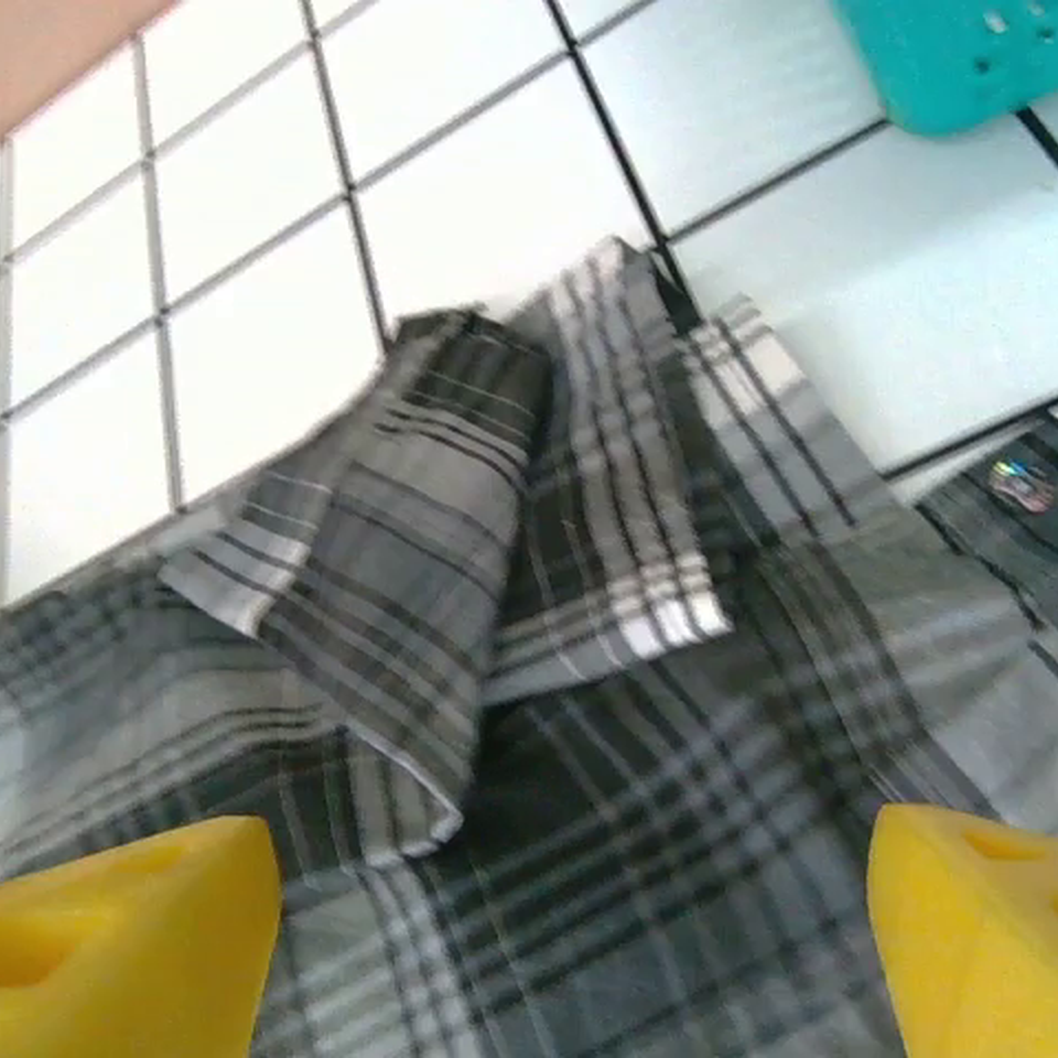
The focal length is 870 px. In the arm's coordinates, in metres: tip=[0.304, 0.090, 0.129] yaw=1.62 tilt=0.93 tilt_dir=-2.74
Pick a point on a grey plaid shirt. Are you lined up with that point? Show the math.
Grey plaid shirt: at (574, 651)
Where the gripper would land if it went straight down: (787, 873)
Error right in the image ≈ -0.042 m
Error up in the image ≈ 0.050 m
Image right, in the arm's axes = (cos(yaw), sin(yaw)) = (cos(1.62), sin(1.62)) = (-0.049, 0.999)
Image up, in the arm's axes = (-sin(yaw), cos(yaw)) = (-0.999, -0.049)
Move = error right × image right + error up × image up = -0.042 × (-0.049, 0.999) + 0.050 × (-0.999, -0.049) = (-0.048, -0.044) m
Target = tip + move = (0.304, 0.090) + (-0.048, -0.044) = (0.256, 0.046) m
Length of the move = √((-0.048)² + (-0.044)²) = 0.065 m
Lined up (within 0.02 m)? 0.065 ≥ 0.02, so no
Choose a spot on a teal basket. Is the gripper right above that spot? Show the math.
Teal basket: at (955, 65)
Where the gripper would land if it went straight down: (787, 873)
Error right in the image ≈ 0.065 m
Error up in the image ≈ 0.174 m
Image right, in the arm's axes = (cos(yaw), sin(yaw)) = (cos(1.62), sin(1.62)) = (-0.049, 0.999)
Image up, in the arm's axes = (-sin(yaw), cos(yaw)) = (-0.999, -0.049)
Move = error right × image right + error up × image up = 0.065 × (-0.049, 0.999) + 0.174 × (-0.999, -0.049) = (-0.177, 0.056) m
Target = tip + move = (0.304, 0.090) + (-0.177, 0.056) = (0.127, 0.146) m
Length of the move = √((-0.177)² + 0.056²) = 0.186 m
Lined up (within 0.02 m)? 0.186 ≥ 0.02, so no
